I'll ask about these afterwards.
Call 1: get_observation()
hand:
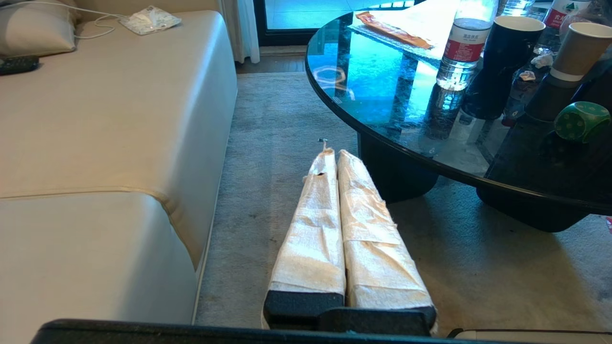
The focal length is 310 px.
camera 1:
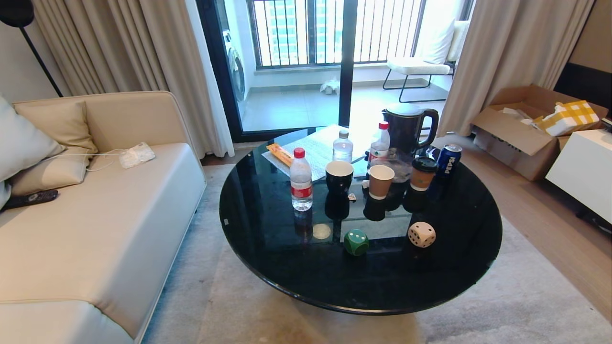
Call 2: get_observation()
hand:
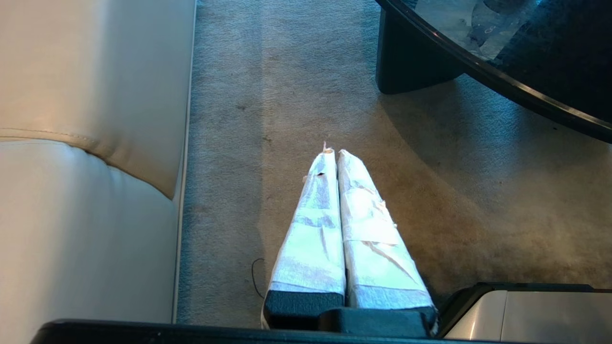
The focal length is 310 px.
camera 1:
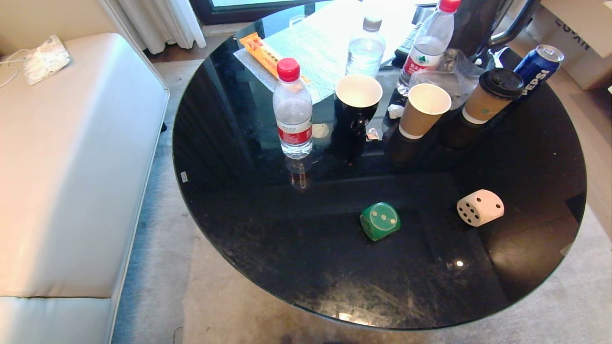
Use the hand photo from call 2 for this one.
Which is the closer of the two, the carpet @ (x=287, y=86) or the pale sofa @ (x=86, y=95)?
the pale sofa

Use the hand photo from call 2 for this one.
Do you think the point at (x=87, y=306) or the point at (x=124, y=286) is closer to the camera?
the point at (x=87, y=306)

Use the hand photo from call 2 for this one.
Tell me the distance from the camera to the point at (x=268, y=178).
716 mm

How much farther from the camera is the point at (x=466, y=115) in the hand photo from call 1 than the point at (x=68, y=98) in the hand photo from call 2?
254 mm

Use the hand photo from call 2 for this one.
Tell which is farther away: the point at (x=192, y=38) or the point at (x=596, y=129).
the point at (x=192, y=38)

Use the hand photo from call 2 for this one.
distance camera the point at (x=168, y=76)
479 mm

